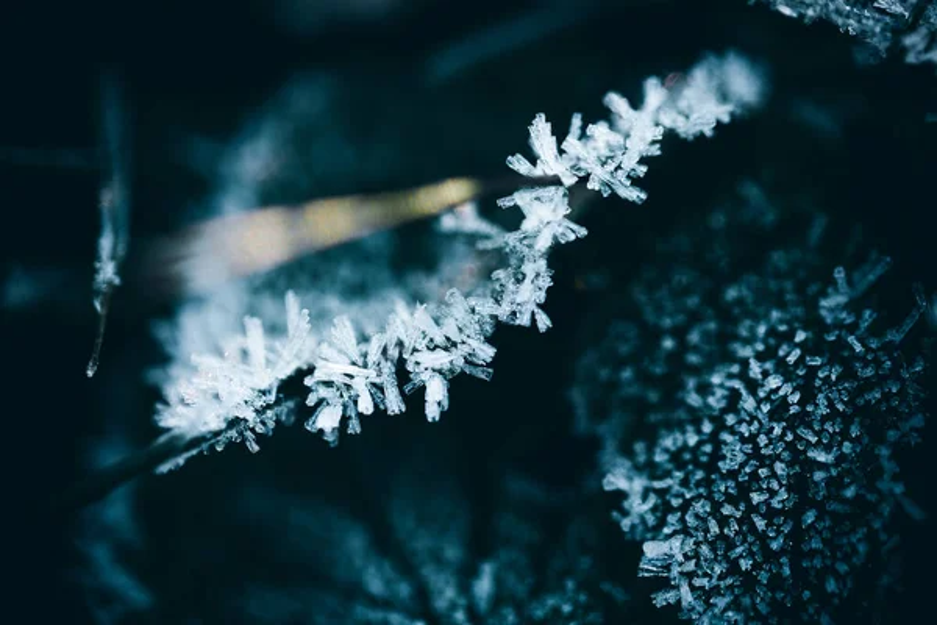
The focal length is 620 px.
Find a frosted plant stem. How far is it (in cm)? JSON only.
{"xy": [111, 208], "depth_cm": 4.1}
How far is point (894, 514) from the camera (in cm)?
2.7
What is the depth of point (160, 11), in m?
0.04
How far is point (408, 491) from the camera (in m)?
0.04
